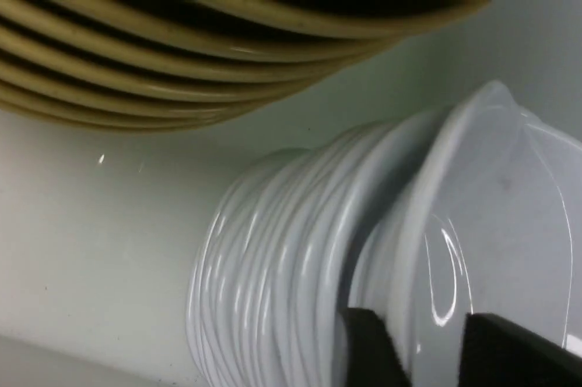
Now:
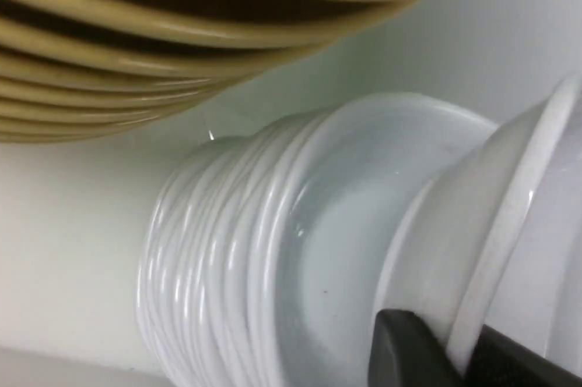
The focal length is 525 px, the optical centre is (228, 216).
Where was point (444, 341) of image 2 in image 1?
on the gripper
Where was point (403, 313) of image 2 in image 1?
on the gripper
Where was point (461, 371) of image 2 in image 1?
on the gripper
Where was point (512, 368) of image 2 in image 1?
on the gripper
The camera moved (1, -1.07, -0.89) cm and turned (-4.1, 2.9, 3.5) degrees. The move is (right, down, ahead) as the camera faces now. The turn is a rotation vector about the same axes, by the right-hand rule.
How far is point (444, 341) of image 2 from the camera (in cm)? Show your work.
Match in image 1: it moves with the camera, so can't triangulate
Depth by eye: about 10.7 cm
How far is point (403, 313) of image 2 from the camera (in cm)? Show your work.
Match in image 1: it moves with the camera, so can't triangulate
Depth by eye: about 11.3 cm
